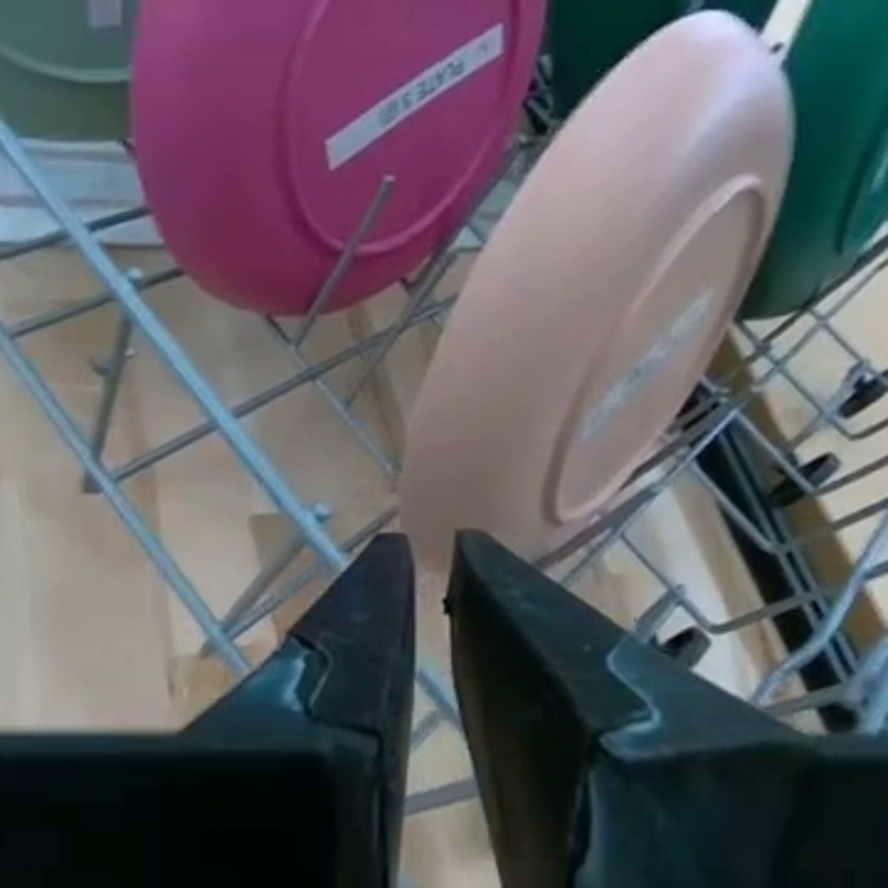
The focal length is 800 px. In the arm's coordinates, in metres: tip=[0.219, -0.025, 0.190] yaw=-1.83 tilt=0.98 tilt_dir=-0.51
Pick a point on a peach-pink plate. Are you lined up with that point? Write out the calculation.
Peach-pink plate: pixel (608, 294)
Where the gripper would land if lowered straight down: (182, 800)
Offset right in the image ≈ 0.062 m
Offset up in the image ≈ 0.093 m
Image right, in the arm's axes = (cos(yaw), sin(yaw)) = (cos(-1.83), sin(-1.83)) = (-0.256, -0.967)
Image up, in the arm's axes = (-sin(yaw), cos(yaw)) = (0.967, -0.256)
Move = offset right × image right + offset up × image up = 0.062 × (-0.256, -0.967) + 0.093 × (0.967, -0.256) = (0.074, -0.084) m
New position = tip + move = (0.219, -0.025) + (0.074, -0.084) = (0.293, -0.109) m
Distance to move = √(0.074² + (-0.084)²) = 0.112 m
Lined up (within 0.02 m)? 0.112 ≥ 0.02, so no
